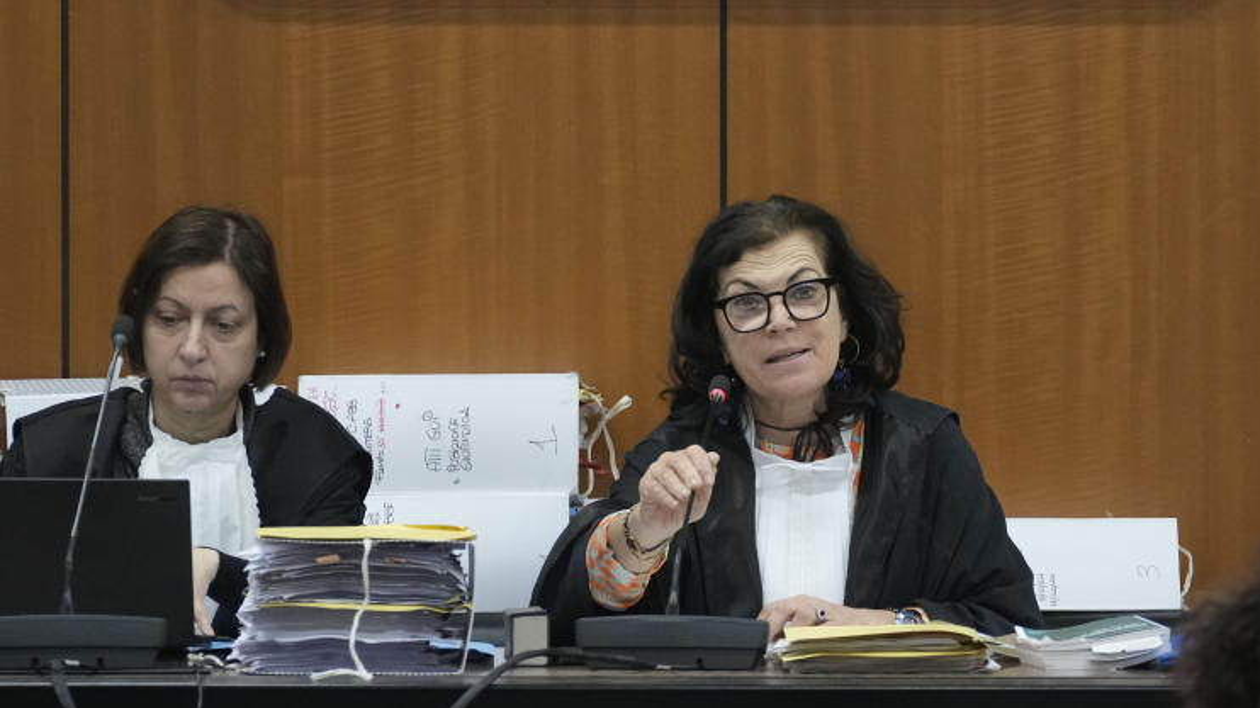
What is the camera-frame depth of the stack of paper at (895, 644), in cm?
994.1
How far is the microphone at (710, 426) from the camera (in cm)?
1028.1
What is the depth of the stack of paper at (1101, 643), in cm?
1000.6
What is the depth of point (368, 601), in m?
10.000
